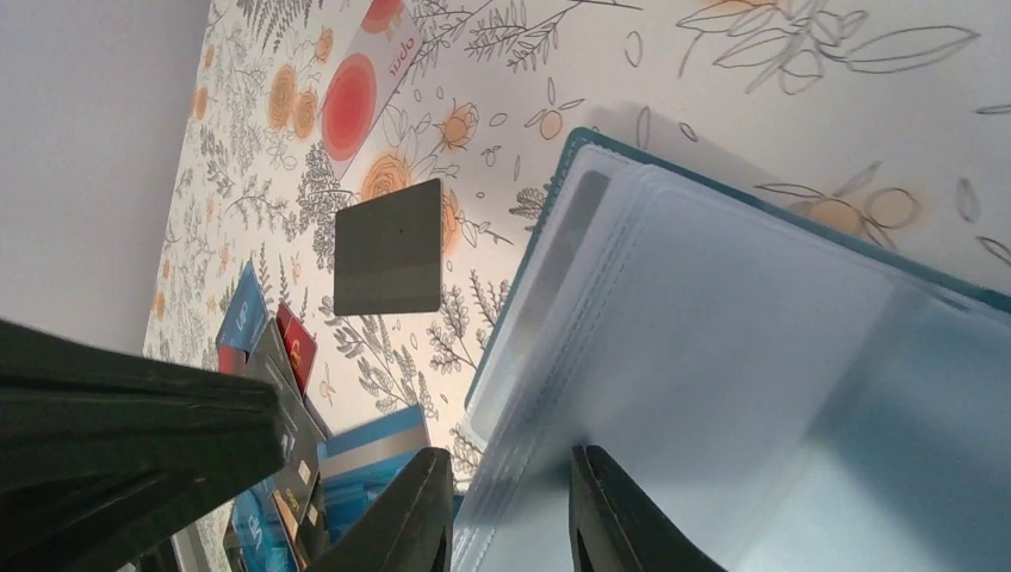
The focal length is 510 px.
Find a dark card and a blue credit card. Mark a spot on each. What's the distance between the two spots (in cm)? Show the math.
Dark card: at (388, 249), depth: about 22.8 cm
Blue credit card: at (243, 322), depth: about 34.4 cm
Offset across the image: about 13.1 cm
Depth offset = 34.4 - 22.8 = 11.6 cm
Straight-line distance = sqrt(offset across the image^2 + depth offset^2) = sqrt(13.1^2 + 11.6^2) = 17.5 cm
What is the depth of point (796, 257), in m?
0.089
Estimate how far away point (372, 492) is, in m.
0.222
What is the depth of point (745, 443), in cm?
10.2
